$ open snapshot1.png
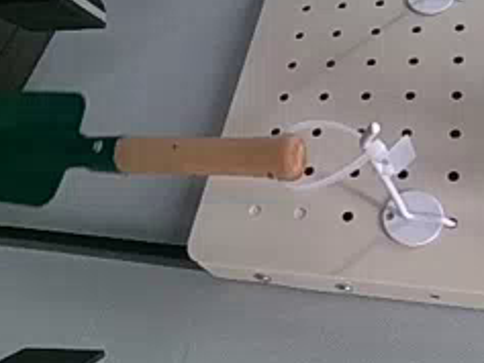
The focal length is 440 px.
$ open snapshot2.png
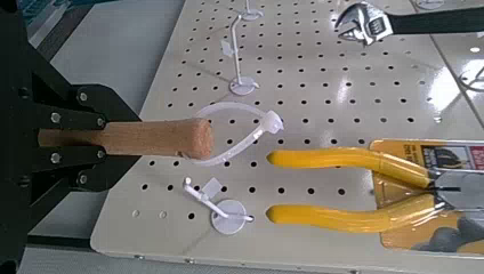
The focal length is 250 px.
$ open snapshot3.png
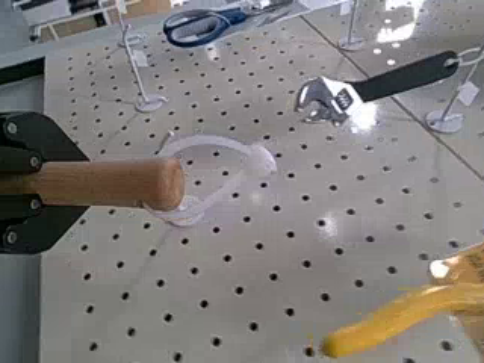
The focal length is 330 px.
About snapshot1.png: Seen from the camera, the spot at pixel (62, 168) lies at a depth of 40 cm.
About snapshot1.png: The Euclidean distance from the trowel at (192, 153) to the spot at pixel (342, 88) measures 13 cm.
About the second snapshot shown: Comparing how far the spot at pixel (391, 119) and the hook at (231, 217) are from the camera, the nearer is the hook at (231, 217).
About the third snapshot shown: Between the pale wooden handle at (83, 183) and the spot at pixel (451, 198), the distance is 30 cm.
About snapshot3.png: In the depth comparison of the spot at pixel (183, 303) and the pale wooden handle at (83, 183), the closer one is the pale wooden handle at (83, 183).
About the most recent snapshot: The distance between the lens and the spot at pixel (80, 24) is 418 cm.
